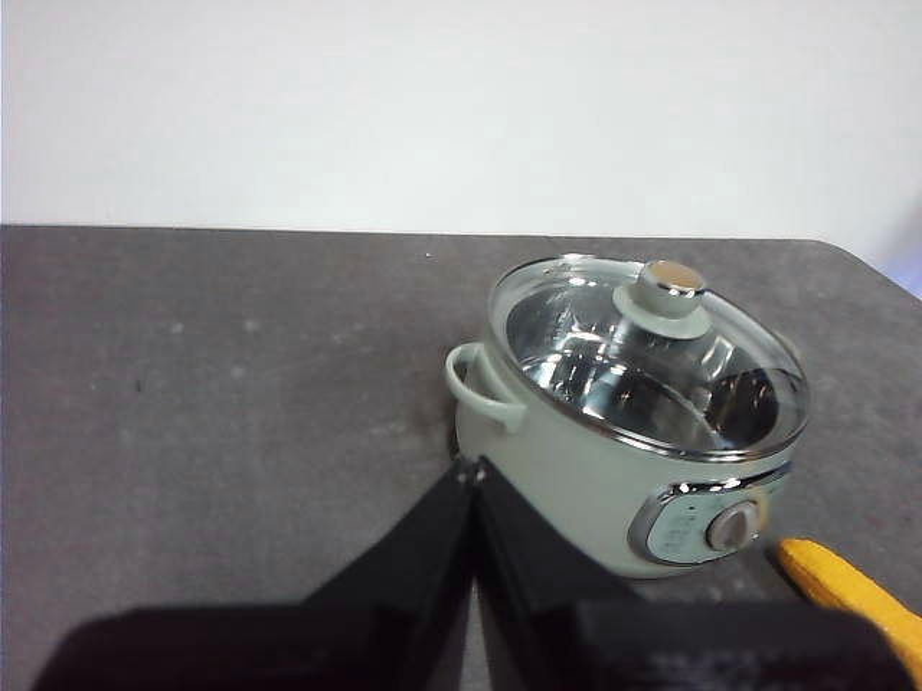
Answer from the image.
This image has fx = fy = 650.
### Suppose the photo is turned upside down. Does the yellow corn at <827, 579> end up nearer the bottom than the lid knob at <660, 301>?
no

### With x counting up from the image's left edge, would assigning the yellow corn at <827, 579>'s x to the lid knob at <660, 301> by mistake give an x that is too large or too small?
too large

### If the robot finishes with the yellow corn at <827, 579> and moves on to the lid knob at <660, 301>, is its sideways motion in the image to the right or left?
left

